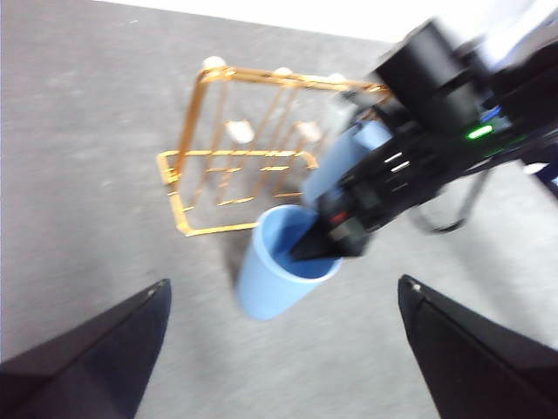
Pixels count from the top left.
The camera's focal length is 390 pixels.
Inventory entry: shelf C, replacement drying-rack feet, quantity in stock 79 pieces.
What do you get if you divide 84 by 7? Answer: Dividing 84 by 7 gives 12.
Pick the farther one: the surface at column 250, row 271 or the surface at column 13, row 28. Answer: surface at column 13, row 28
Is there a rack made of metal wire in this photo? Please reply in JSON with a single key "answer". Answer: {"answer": "yes"}
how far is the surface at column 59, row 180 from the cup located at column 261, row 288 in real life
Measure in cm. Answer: 25.0
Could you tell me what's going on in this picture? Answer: A black robotic hand is reaching into a blue cup beside a gold-coloured wire rack on a grey surface.
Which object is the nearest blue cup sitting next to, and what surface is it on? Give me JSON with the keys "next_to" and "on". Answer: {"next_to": "gold wire rack", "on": "grey surface"}
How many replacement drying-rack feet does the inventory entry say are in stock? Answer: The entry says there are 79 pieces in stock.
